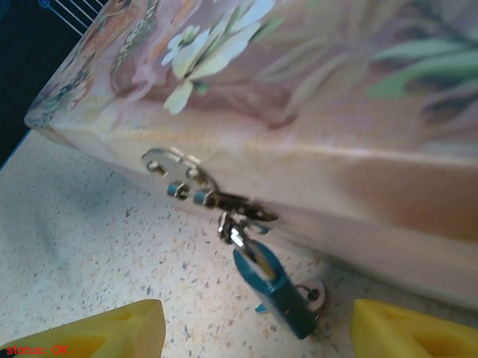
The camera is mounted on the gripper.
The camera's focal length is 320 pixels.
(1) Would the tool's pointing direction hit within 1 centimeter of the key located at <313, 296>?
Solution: no
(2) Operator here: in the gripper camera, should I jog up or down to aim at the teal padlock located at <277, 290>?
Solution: up
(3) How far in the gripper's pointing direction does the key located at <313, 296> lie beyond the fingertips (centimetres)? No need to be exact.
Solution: 2
